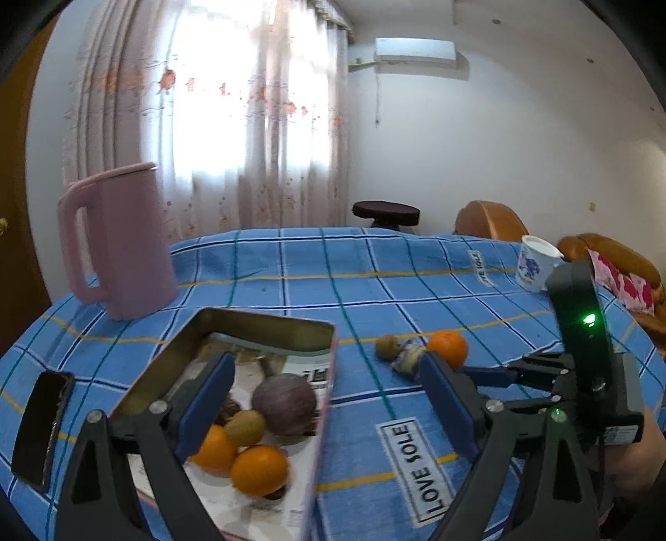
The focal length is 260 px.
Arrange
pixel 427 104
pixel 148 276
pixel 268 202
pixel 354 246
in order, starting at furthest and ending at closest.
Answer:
pixel 427 104, pixel 268 202, pixel 354 246, pixel 148 276

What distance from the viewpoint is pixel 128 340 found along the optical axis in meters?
0.248

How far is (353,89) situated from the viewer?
2074mm

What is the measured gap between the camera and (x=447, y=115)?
6.125ft

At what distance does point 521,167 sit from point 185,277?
9.349ft

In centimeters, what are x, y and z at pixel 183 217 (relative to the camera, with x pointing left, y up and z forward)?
(62.9, 29.6, 97.4)

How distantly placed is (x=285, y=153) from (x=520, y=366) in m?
1.703

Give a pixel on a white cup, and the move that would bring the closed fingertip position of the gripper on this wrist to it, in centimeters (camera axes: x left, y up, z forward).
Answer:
[535,266], offset (-42.2, 7.1, 25.1)

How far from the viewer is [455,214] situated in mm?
2254

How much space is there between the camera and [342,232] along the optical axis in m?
0.467

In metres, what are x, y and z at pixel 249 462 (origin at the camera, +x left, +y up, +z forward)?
(0.046, -0.108, 0.122)

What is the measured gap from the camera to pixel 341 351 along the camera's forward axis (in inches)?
10.49

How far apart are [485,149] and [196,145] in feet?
8.030

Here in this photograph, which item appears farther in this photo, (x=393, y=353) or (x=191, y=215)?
(x=191, y=215)

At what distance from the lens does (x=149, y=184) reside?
0.883 feet

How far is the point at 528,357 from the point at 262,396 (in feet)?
0.750

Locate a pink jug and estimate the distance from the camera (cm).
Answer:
(117,241), 25.1 cm

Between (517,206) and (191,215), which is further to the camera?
(517,206)

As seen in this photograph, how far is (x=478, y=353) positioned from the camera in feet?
0.844

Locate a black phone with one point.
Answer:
[40, 420]
